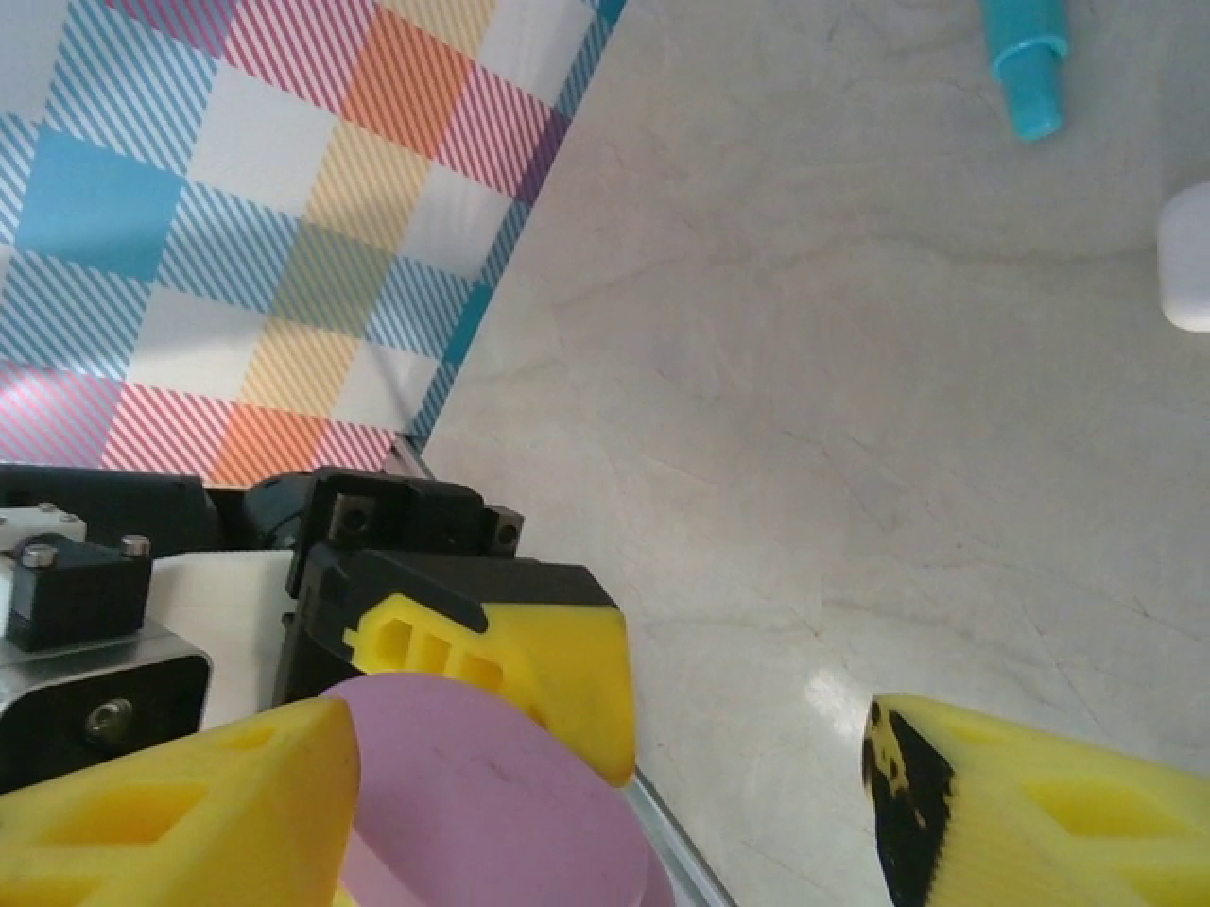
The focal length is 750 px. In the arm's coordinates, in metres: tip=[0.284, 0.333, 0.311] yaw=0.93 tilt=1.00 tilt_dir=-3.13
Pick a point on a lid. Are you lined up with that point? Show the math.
Lid: at (494, 794)
Going straight down, the gripper lands at: (1116, 678)
Offset right in the picture ≈ -0.022 m
Offset up in the picture ≈ -0.009 m
Picture right, in the arm's axes = (cos(yaw), sin(yaw)) = (cos(0.93), sin(0.93)) = (0.598, 0.802)
Picture up, in the arm's axes = (-sin(yaw), cos(yaw)) = (-0.802, 0.598)
Move = offset right × picture right + offset up × picture up = -0.022 × (0.598, 0.802) + (-0.009) × (-0.802, 0.598) = (-0.006, -0.023) m
Goal = tip + move = (0.284, 0.333) + (-0.006, -0.023) = (0.278, 0.310) m
Length of the move = √((-0.006)² + (-0.023)²) = 0.024 m
Lined up (within 0.02 m)? 0.024 ≥ 0.02, so no
